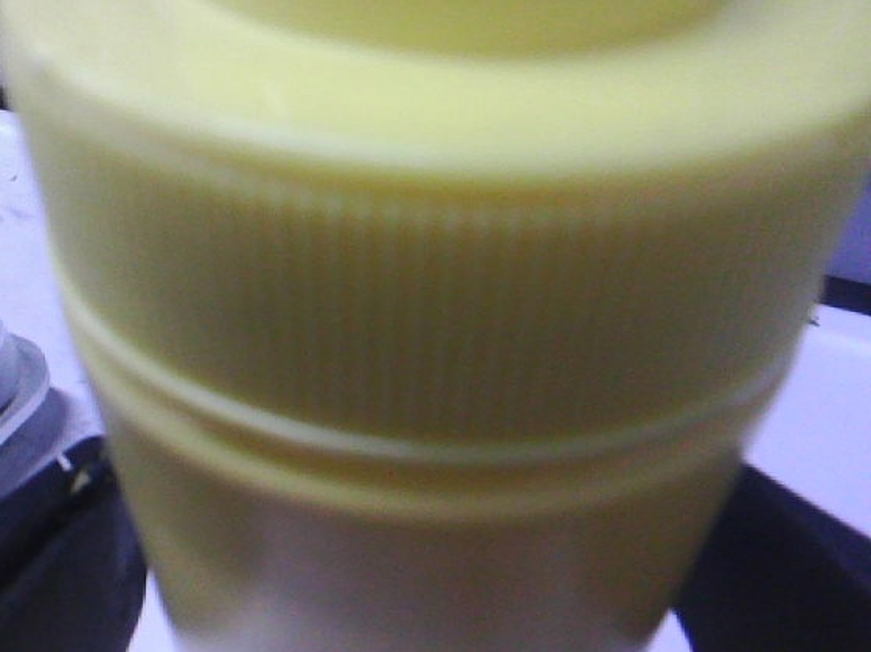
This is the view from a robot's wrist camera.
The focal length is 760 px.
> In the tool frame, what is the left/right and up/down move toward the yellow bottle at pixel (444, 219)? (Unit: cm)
Right by 0.5 cm and up by 4.8 cm
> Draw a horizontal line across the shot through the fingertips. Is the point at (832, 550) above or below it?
Below
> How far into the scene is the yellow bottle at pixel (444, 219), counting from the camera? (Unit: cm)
~8.1 cm
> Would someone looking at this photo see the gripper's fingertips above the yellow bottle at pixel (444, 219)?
No
